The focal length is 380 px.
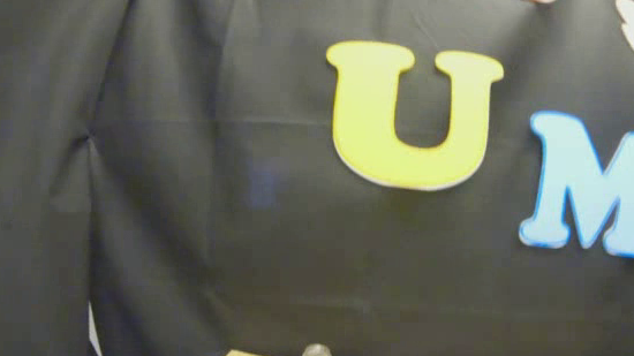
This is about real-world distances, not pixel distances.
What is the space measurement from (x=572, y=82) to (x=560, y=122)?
119 millimetres

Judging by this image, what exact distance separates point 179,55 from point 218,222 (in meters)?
0.458

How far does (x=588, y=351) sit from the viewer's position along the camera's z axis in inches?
24.17

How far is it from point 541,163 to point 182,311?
34.65 inches

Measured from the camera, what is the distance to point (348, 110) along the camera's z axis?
2.380 ft

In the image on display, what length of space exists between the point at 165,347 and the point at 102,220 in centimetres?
38.7

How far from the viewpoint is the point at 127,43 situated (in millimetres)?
790

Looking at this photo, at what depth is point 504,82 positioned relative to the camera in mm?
675

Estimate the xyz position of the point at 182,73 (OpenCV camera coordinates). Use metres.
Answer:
(-0.304, -0.287, 0.787)

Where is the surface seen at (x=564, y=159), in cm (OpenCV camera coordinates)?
(51.0, -7.2, 64.9)

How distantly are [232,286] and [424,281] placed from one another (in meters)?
0.417

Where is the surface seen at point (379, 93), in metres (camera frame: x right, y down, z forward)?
(0.122, -0.195, 0.716)

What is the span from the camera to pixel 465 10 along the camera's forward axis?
69.0 cm

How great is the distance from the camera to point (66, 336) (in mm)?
622

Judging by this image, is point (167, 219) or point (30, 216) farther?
point (167, 219)

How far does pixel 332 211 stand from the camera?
728 millimetres

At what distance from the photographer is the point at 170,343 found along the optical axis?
765mm

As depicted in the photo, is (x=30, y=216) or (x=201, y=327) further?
(x=201, y=327)

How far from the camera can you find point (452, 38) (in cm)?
69.4

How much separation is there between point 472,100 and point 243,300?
68.1 centimetres

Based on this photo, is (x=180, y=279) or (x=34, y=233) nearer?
(x=34, y=233)
